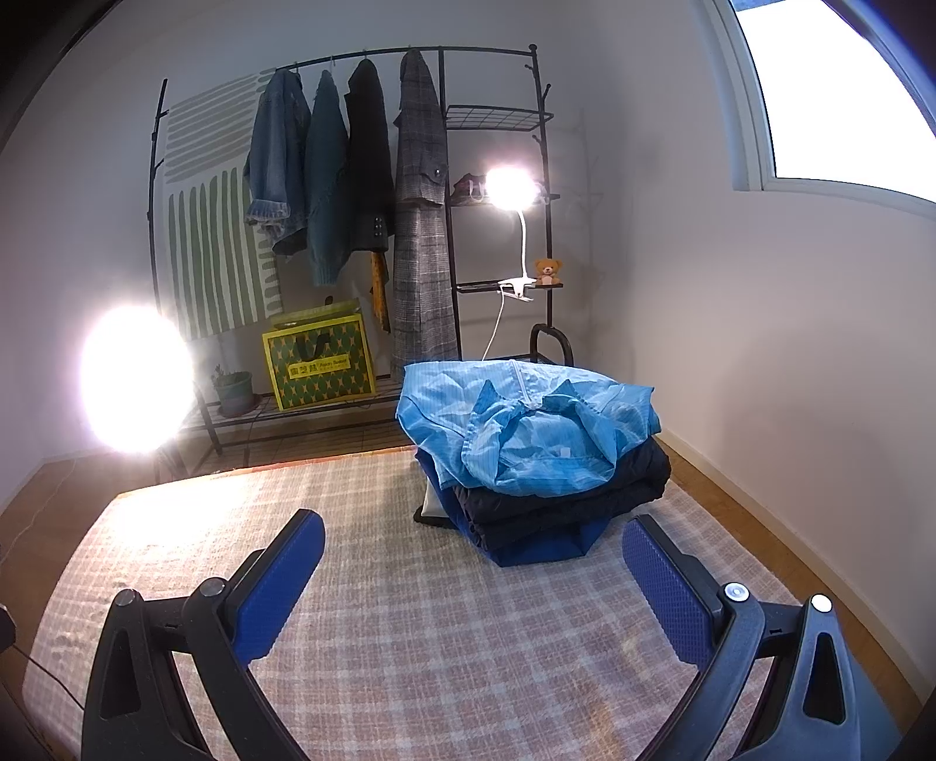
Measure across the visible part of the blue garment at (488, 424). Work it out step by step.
Real span: about 31.8 cm
Edges: (396, 416), (645, 440)
Span in the image = sqrt((645 - 396)^2 + (440 - 416)^2) = 250 px
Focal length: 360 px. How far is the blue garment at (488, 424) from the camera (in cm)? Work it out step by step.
Depth = focal length * real span / span in the image = 360 * 31.8 / 250 = 45.8 cm
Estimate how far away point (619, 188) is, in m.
1.207
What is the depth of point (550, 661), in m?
0.285
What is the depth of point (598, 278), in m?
1.529
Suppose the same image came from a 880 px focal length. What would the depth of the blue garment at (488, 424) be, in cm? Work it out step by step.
Depth = focal length * real span / span in the image = 880 * 31.8 / 250 = 111.9 cm
